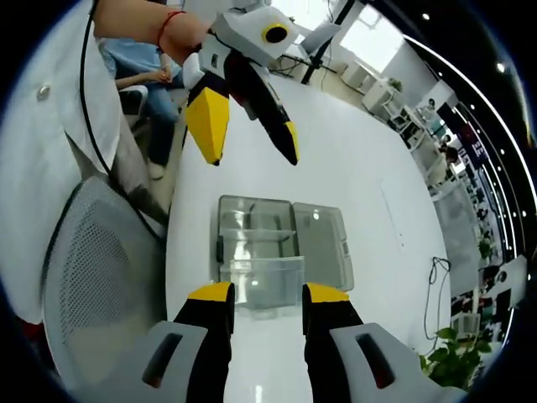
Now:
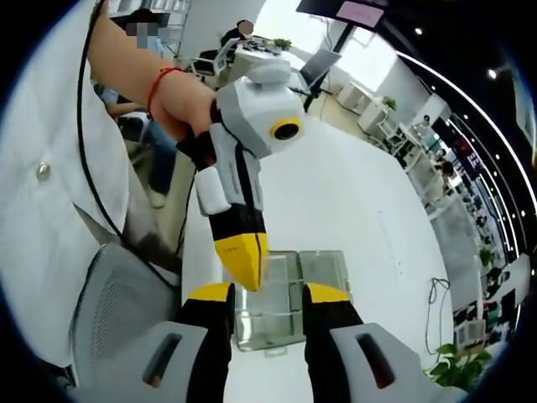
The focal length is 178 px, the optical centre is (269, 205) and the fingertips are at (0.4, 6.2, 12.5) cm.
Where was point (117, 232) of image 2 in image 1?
[108, 171]
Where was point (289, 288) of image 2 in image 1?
[282, 242]
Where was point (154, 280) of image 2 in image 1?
[138, 223]
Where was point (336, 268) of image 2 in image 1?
[333, 226]
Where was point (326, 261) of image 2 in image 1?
[323, 218]
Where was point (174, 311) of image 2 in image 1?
[158, 264]
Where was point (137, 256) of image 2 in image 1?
[124, 199]
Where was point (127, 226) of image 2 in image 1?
[116, 169]
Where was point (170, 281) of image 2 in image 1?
[155, 230]
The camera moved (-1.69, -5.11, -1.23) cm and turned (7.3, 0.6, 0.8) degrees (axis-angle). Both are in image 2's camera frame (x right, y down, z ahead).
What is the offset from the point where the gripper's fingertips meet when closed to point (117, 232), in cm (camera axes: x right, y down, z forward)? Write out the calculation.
In image 1: (108, 171)
Lens distortion: too large to triangulate
Estimated depth ≈ 14.0 cm
Right of the camera ≈ -16.5 cm
Down from the camera ≈ 2.9 cm
From the fingertips = (right, down, depth) − fingertips = (-16.5, 2.9, 14.0) − (0.4, 6.2, 12.5) = (-16.9, -3.3, 1.5) cm
Would closing now pinch that exact spot? no
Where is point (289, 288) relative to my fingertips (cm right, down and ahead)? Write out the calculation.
In image 1: (282, 242)
Lens distortion: too large to triangulate
Estimated depth ≈ 30.0 cm
Right of the camera ≈ 3.8 cm
Down from the camera ≈ 15.2 cm
From the fingertips = (right, down, depth) − fingertips = (3.8, 15.2, 30.0) − (0.4, 6.2, 12.5) = (3.4, 9.0, 17.5) cm
Would closing now pinch that exact spot? no
